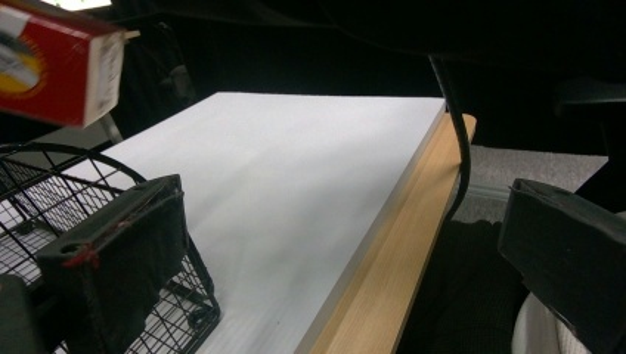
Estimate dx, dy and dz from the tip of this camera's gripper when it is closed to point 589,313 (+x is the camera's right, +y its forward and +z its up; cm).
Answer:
(5.1, -4.4, -2.2)

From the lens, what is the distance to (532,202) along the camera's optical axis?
8.1 cm

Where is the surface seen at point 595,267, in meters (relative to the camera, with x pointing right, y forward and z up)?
(0.059, 0.067, -0.019)

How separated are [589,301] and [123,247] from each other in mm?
100

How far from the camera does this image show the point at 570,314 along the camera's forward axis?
73mm

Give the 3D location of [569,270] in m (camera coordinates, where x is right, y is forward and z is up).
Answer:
(0.059, 0.073, -0.021)

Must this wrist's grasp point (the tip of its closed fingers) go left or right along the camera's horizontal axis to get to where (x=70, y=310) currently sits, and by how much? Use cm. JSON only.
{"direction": "left", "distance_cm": 5.4}

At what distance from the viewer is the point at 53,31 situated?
151mm

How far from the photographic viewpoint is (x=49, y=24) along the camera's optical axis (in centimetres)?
15.0

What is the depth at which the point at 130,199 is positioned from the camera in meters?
0.076

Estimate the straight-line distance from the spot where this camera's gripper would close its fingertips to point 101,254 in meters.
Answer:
0.073

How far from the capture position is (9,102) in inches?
6.38

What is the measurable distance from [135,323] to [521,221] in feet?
0.322

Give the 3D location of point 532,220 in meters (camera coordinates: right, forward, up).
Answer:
(0.056, 0.081, -0.011)

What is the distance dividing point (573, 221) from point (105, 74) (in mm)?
213

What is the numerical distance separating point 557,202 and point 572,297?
0.022 meters

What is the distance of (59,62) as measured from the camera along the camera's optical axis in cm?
15.7

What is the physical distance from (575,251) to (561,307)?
1.5 cm

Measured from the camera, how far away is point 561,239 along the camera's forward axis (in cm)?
7.4

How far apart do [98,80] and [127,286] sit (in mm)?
146

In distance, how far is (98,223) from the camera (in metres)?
0.066
